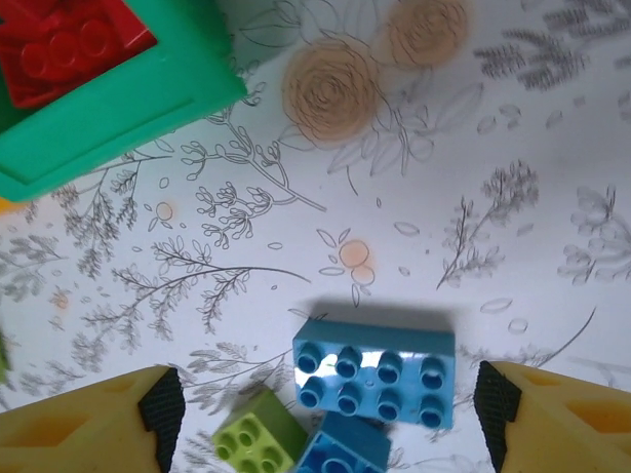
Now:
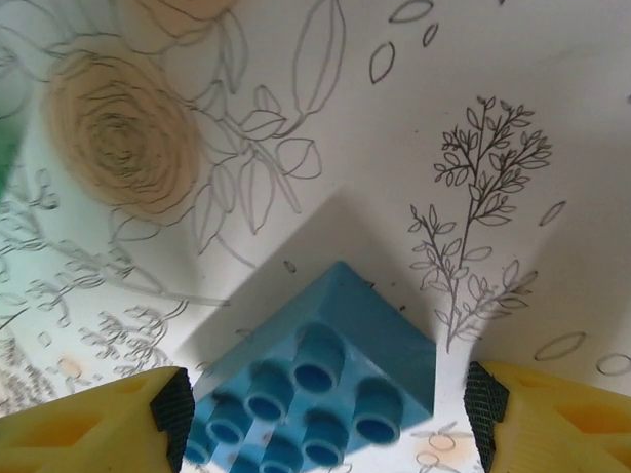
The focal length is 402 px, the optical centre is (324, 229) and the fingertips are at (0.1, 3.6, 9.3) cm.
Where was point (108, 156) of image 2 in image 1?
[313, 95]
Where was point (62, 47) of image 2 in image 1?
[331, 34]
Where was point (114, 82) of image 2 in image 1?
[348, 64]
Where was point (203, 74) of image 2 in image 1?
[399, 85]
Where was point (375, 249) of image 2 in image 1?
[431, 212]
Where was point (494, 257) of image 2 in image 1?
[488, 240]
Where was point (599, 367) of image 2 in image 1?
[510, 325]
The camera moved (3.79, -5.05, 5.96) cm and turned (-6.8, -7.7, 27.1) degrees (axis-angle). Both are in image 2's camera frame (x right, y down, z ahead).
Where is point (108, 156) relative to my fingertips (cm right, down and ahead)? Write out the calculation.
In image 1: (313, 95)
Lens distortion: small
Without the rotation = (313, 95) rotated by (6.8, 7.7, -27.1) degrees = (292, 50)
Parallax in x = 292 - 108 = 184 px
Pixels from centre = 292 - 324 = -32 px
Depth = (focal length * move right - pixels from centre * move ahead) / parallax = (402 * 3.79 - (-32) * 5.96) / 184 = (1523.58 - (-190.72)) / 184 = 1714.3 / 184 = 9.3 cm
Right of the camera = (x - centre x) * depth / focal length = (108 - 324) * 9.3 / 402 = -5.0 cm
Down from the camera = (y - centre y) * depth / focal length = (156 - 229) * 9.3 / 402 = -1.7 cm
From the fingertips = (right, down, depth) - fingertips = (-5.0, -1.7, 9.3) - (0.1, 3.6, 9.3) = (-5.1, -5.3, 0.0) cm
Between the fingers? no
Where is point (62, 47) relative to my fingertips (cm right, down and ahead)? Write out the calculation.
In image 1: (331, 34)
Lens distortion: small
Without the rotation = (331, 34) rotated by (6.8, 7.7, -27.1) degrees = (278, -19)
Parallax in x = 278 - 62 = 216 px
Pixels from centre = 278 - 324 = -46 px
Depth = (focal length * move right - pixels from centre * move ahead) / parallax = (402 * 3.79 - (-46) * 5.96) / 216 = (1523.58 - (-274.16)) / 216 = 1797.74 / 216 = 8.3 cm
Right of the camera = (x - centre x) * depth / focal length = (62 - 324) * 8.3 / 402 = -5.4 cm
Down from the camera = (y - centre y) * depth / focal length = (47 - 229) * 8.3 / 402 = -3.8 cm
From the fingertips = (right, down, depth) - fingertips = (-5.4, -3.8, 8.3) - (0.1, 3.6, 9.3) = (-5.5, -7.4, -1.0) cm
Between the fingers? no
